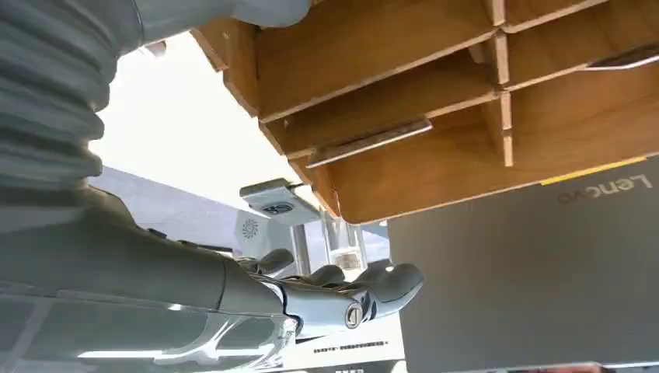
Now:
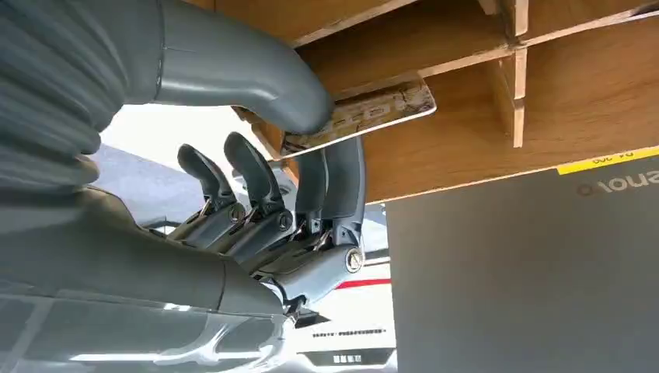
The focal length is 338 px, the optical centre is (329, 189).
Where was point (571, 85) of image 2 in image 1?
[548, 115]
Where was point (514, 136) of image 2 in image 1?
[505, 158]
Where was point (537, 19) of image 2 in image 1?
[515, 71]
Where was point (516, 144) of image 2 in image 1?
[507, 164]
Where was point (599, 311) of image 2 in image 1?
[586, 306]
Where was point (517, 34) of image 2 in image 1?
[500, 83]
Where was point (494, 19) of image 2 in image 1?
[485, 68]
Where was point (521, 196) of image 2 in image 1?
[511, 207]
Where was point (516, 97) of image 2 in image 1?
[504, 128]
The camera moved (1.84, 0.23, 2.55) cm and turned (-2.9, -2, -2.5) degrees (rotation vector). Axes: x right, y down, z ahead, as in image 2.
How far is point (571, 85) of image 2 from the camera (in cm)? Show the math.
Match in image 1: (548, 115)
Lens distortion: small
Without the rotation = (548, 115) rotated by (2.9, 2, 2.5) degrees = (571, 105)
Disparity in y = 105 - 85 = 20 px
Pixels from centre = 105 - 189 = -84 px
Depth = (focal length * move down - pixels from centre * move ahead) / disparity = (338 * 0.23 - (-84) * 2.55) / 20 = (77.74 - (-214.2)) / 20 = 291.94 / 20 = 14.6 cm
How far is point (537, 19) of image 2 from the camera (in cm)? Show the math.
Match in image 1: (515, 71)
Lens distortion: small
Without the rotation = (515, 71) rotated by (2.9, 2, 2.5) degrees = (540, 58)
Disparity in y = 58 - 19 = 39 px
Pixels from centre = 58 - 189 = -131 px
Depth = (focal length * move down - pixels from centre * move ahead) / disparity = (338 * 0.23 - (-131) * 2.55) / 39 = (77.74 - (-334.05)) / 39 = 411.79 / 39 = 10.6 cm
